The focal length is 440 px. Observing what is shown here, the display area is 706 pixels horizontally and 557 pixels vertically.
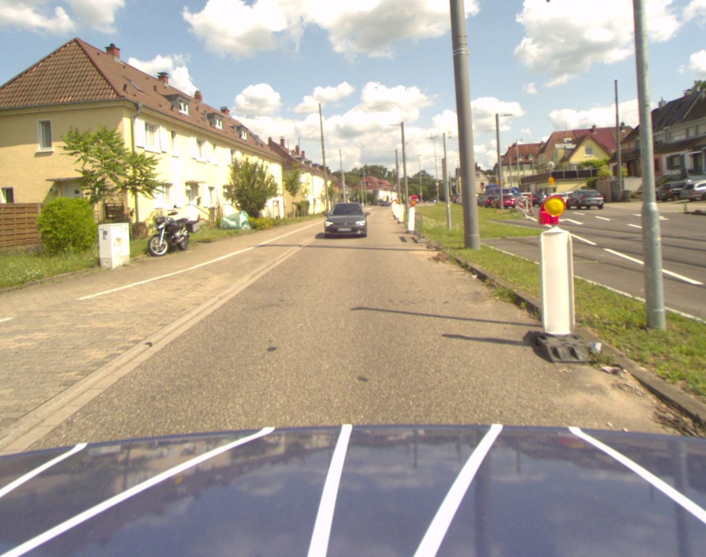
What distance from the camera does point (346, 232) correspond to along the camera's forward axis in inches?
708

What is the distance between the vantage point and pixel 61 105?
716 inches

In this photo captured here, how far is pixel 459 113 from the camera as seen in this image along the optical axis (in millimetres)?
11916

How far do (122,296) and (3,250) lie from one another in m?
7.74

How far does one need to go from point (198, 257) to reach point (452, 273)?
326 inches

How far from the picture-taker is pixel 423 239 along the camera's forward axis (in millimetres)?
17440

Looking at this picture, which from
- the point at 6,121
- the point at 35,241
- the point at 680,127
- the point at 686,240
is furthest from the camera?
the point at 680,127

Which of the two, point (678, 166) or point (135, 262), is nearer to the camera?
point (135, 262)

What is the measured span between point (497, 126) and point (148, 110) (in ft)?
95.9

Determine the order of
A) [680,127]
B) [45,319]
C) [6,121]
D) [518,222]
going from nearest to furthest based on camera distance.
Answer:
[45,319], [6,121], [518,222], [680,127]

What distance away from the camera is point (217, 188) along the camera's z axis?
28649 mm

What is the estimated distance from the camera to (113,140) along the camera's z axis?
1607 centimetres

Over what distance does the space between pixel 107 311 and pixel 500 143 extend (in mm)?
37126

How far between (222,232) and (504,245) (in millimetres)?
14980

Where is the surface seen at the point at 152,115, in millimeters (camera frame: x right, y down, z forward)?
(-9809, -7903, 20379)

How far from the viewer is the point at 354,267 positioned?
35.3 ft

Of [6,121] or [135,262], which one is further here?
[6,121]

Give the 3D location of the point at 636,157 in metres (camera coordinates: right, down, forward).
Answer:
(32.70, -14.08, 50.11)

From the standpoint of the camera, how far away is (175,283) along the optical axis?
373 inches

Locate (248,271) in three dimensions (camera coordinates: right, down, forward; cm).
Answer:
(-254, -20, 1072)

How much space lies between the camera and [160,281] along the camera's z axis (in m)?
9.78

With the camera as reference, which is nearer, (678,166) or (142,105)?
(142,105)

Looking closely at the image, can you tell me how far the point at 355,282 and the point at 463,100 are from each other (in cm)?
641
